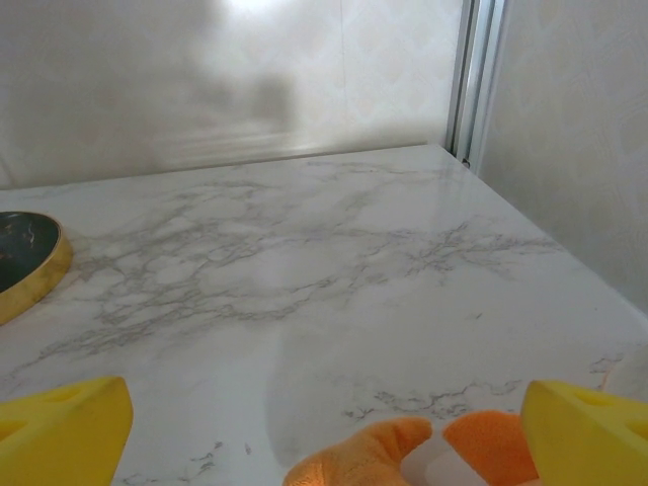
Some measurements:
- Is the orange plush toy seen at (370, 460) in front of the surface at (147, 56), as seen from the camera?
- yes
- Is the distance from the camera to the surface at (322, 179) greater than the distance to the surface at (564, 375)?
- yes
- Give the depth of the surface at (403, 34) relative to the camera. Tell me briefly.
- The depth at the surface at (403, 34) is 17.3in.
